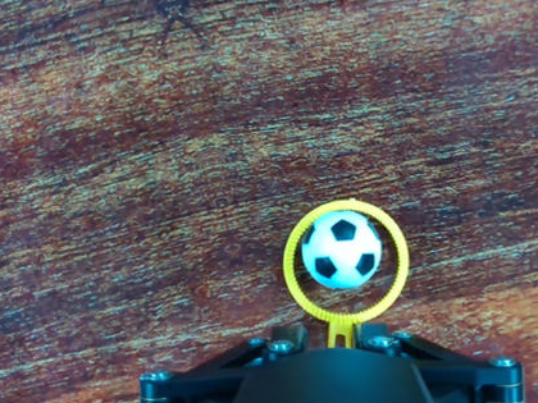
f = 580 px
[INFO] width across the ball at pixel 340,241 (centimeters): 3.4
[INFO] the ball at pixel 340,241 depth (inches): 9.4
